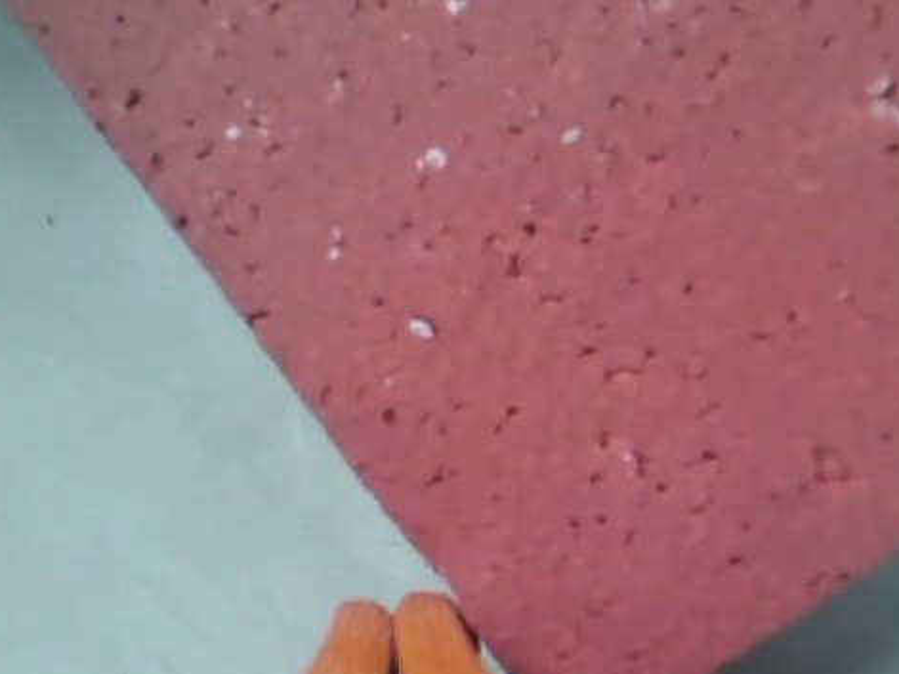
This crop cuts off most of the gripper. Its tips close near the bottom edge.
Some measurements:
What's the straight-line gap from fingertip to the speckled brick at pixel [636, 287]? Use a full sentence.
The speckled brick at pixel [636, 287] sits 0.056 meters from the gripper's fingertips.
